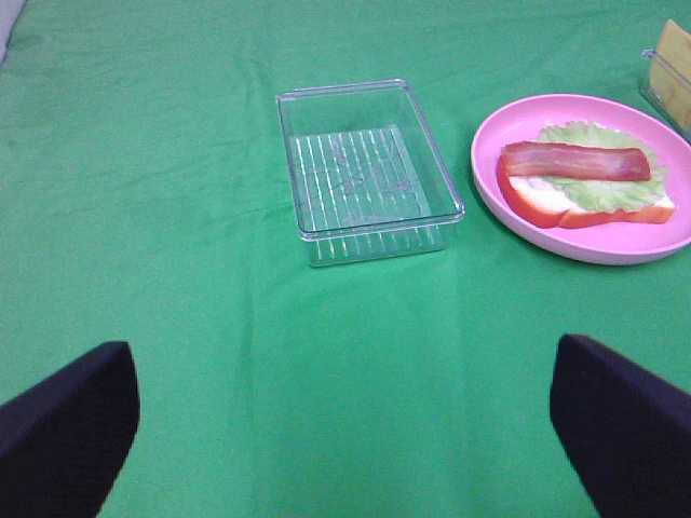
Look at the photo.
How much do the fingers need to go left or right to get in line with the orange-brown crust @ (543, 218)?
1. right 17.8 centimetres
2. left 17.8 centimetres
1.
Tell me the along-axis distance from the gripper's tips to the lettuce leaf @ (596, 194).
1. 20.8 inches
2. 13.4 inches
2.
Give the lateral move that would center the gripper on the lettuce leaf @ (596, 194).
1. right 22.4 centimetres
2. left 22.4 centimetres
1.
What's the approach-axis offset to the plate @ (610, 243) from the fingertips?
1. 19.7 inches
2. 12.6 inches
2.
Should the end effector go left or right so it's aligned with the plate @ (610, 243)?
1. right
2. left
1.
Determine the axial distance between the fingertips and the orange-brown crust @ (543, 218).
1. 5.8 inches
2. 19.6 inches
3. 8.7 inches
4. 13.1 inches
4.
